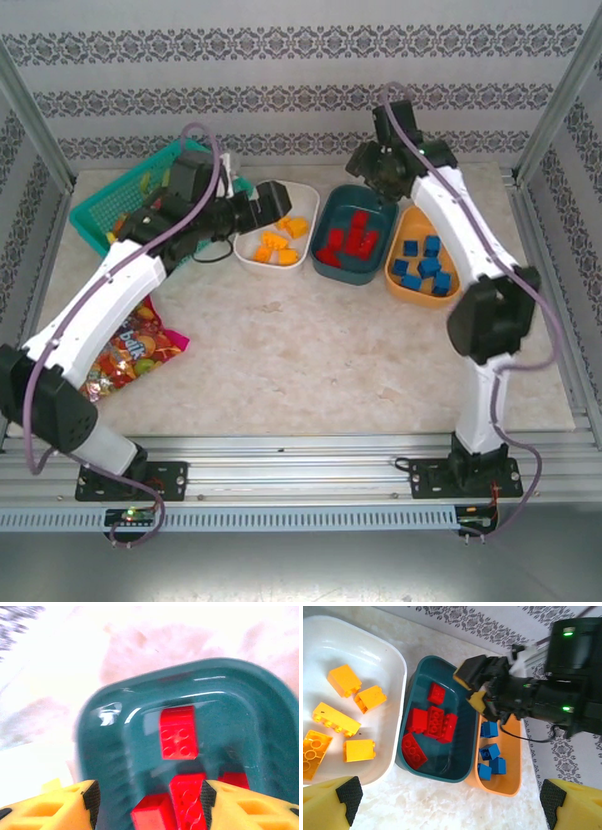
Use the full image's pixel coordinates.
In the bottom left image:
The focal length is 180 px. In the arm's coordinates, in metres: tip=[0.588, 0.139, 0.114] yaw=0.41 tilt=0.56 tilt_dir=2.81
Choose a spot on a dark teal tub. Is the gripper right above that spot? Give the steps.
Dark teal tub: at (102, 755)
Going straight down, the gripper lands at: (186, 753)
Gap right in the image ≈ -0.083 m
Gap up in the image ≈ -0.008 m
Image right, in the arm's axes = (cos(yaw), sin(yaw)) = (cos(0.41), sin(0.41)) = (0.917, 0.399)
Image up, in the arm's axes = (-sin(yaw), cos(yaw)) = (-0.399, 0.917)
Move = gap right · image right + gap up · image up = -0.083 · (0.917, 0.399) + (-0.008) · (-0.399, 0.917) = (-0.073, -0.040) m
New position = tip + move = (0.588, 0.139) + (-0.073, -0.040) = (0.515, 0.099) m
Distance to move = √((-0.073)² + (-0.040)²) = 0.083 m
Lined up (within 0.02 m)? 0.083 ≥ 0.02, so no
